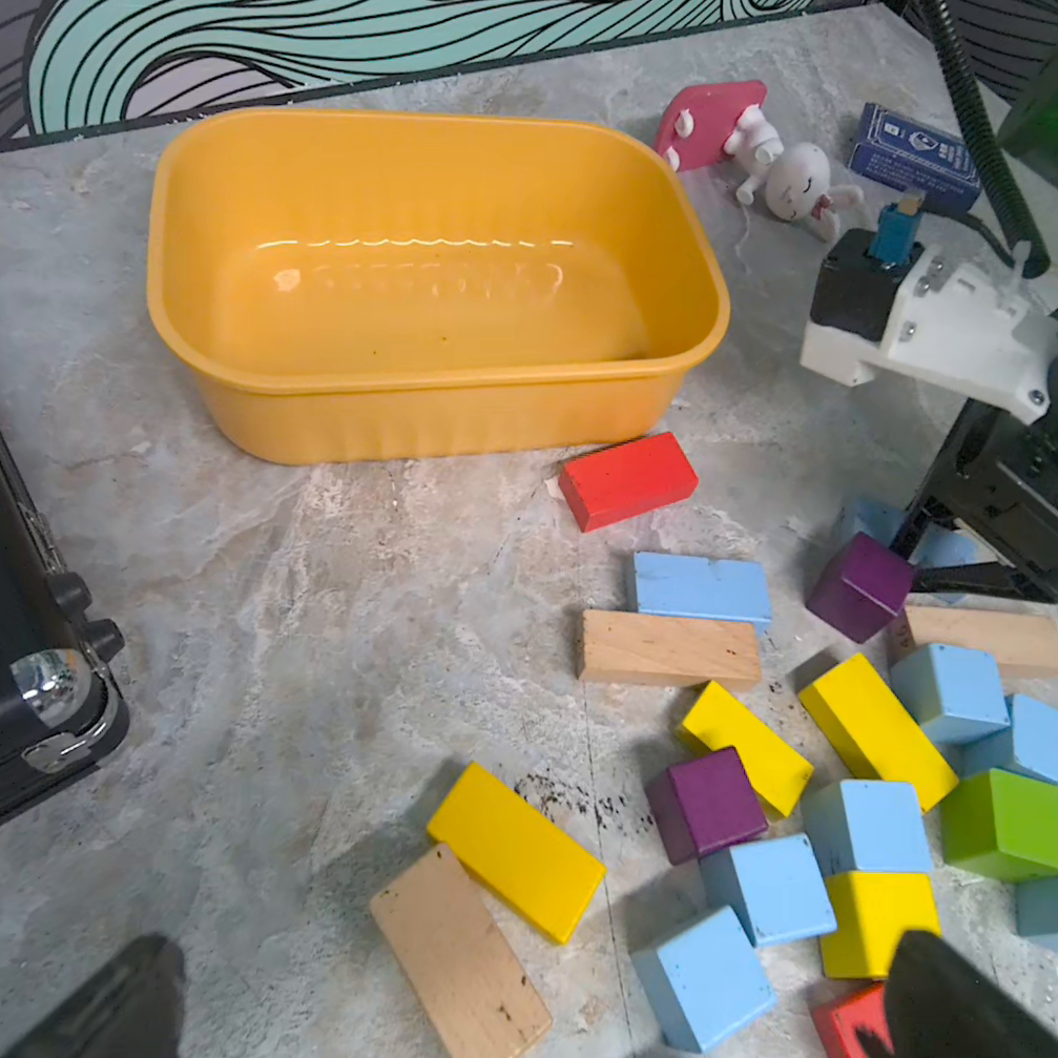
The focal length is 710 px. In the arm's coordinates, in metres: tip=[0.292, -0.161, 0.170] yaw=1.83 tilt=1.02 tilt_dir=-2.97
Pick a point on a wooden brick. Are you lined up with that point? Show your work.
Wooden brick: at (473, 986)
Spot straight below the gripper: (472, 987)
Gap right in the picture ≈ 0.000 m
Gap up in the picture ≈ 0.001 m
Picture right, in the arm's axes = (cos(yaw), sin(yaw)) = (cos(1.83), sin(1.83)) = (-0.256, 0.967)
Picture up, in the arm's axes = (-sin(yaw), cos(yaw)) = (-0.967, -0.256)
Move = gap right · picture right + gap up · picture up = 0.000 · (-0.256, 0.967) + 0.001 · (-0.967, -0.256) = (-0.001, 0.000) m
Target = tip + move = (0.292, -0.161) + (-0.001, 0.000) = (0.291, -0.161) m
Length of the move = √((-0.001)² + 0.000²) = 0.001 m
Lined up (within 0.02 m)? 0.001 < 0.02, so yes
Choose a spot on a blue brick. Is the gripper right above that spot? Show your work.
Blue brick: at (704, 977)
Spot straight below the gripper: (472, 987)
Gap right in the picture ≈ 0.072 m
Gap up in the picture ≈ 0.003 m
Picture right, in the arm's axes = (cos(yaw), sin(yaw)) = (cos(1.83), sin(1.83)) = (-0.256, 0.967)
Picture up, in the arm's axes = (-sin(yaw), cos(yaw)) = (-0.967, -0.256)
Move = gap right · picture right + gap up · picture up = 0.072 · (-0.256, 0.967) + 0.003 · (-0.967, -0.256) = (-0.021, 0.069) m
Target = tip + move = (0.292, -0.161) + (-0.021, 0.069) = (0.271, -0.092) m
Length of the move = √((-0.021)² + 0.069²) = 0.072 m
Lined up (within 0.02 m)? 0.072 ≥ 0.02, so no
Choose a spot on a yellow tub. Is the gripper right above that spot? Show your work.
Yellow tub: at (423, 286)
Spot straight below the gripper: (472, 987)
Gap right in the picture ≈ -0.037 m
Gap up in the picture ≈ 0.309 m
Picture right, in the arm's axes = (cos(yaw), sin(yaw)) = (cos(1.83), sin(1.83)) = (-0.256, 0.967)
Picture up, in the arm's axes = (-sin(yaw), cos(yaw)) = (-0.967, -0.256)
Move = gap right · picture right + gap up · picture up = -0.037 · (-0.256, 0.967) + 0.309 · (-0.967, -0.256) = (-0.289, -0.115) m
Target = tip + move = (0.292, -0.161) + (-0.289, -0.115) = (0.003, -0.276) m
Length of the move = √((-0.289)² + (-0.115)²) = 0.311 m
Lined up (within 0.02 m)? 0.311 ≥ 0.02, so no
